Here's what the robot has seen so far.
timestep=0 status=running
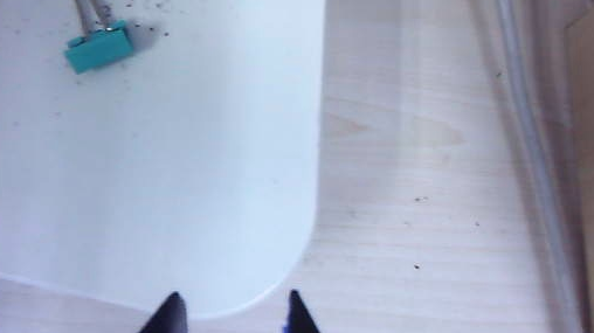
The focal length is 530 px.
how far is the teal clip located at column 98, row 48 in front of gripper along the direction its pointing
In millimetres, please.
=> Roughly 134 mm.
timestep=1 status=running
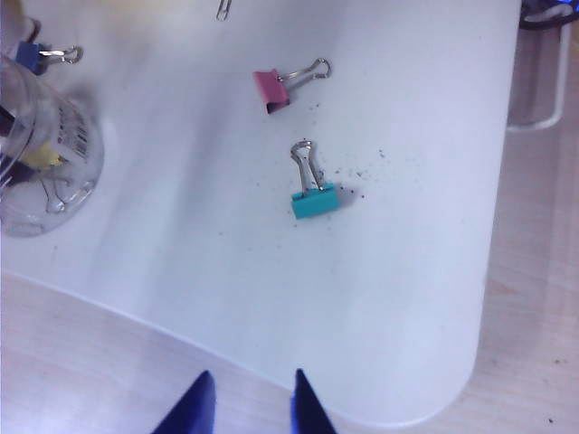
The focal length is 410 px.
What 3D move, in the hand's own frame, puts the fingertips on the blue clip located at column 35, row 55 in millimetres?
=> Estimate: 192 mm left, 22 mm up and 262 mm forward.
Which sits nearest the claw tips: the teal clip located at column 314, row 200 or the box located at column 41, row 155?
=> The teal clip is closer.
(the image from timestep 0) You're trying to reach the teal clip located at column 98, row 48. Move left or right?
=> For the teal clip located at column 98, row 48, it's left.
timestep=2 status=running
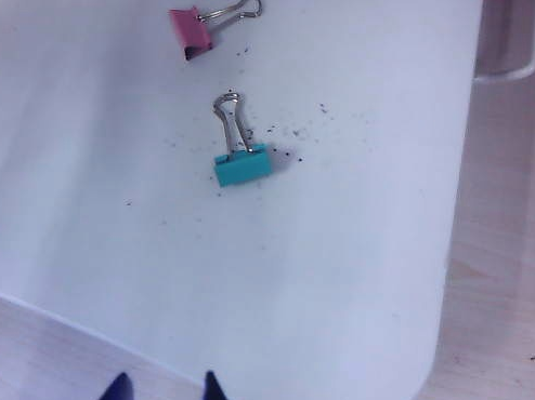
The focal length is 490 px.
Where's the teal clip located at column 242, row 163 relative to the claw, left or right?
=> Hmm, right.
